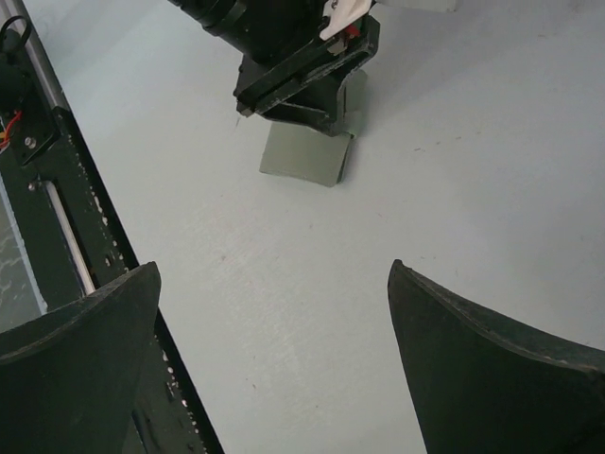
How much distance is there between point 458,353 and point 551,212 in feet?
0.836

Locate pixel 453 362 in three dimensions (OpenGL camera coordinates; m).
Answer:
(0.035, -0.032, -0.098)

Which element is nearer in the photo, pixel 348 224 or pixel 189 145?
pixel 348 224

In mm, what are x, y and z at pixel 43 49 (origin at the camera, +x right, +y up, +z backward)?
(-344, 236, -516)

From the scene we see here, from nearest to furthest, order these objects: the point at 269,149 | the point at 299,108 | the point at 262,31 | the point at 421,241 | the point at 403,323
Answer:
the point at 403,323
the point at 262,31
the point at 299,108
the point at 421,241
the point at 269,149

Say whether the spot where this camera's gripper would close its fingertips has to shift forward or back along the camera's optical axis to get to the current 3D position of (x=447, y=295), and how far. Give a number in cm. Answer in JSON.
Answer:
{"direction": "back", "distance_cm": 3.6}

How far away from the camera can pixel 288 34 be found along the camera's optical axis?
0.229 meters

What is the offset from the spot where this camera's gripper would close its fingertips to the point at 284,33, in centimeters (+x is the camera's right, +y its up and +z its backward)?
(0.1, 12.6, -7.9)

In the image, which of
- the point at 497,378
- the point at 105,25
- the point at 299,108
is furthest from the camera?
the point at 105,25

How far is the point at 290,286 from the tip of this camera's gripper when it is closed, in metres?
0.211

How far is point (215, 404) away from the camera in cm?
36.4

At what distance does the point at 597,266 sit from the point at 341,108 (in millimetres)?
209

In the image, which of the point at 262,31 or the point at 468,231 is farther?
the point at 468,231

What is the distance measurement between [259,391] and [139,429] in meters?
0.135

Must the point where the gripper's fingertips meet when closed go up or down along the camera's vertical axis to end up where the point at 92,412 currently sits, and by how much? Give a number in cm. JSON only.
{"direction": "down", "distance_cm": 2.7}

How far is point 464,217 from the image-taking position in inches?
12.59

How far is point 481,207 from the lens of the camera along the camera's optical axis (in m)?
0.317

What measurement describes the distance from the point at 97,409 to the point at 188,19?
444mm

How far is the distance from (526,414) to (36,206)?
53.8 centimetres

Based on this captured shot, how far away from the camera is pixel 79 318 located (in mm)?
90

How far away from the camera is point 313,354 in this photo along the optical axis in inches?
13.47

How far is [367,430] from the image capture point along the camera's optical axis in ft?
1.051

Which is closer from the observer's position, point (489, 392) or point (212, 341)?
point (489, 392)

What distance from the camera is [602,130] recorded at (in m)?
0.299

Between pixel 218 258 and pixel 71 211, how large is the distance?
0.205 meters

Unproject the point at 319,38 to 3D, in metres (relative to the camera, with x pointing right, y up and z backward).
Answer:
(0.009, 0.101, -0.218)

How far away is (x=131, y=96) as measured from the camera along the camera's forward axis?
17.66 inches
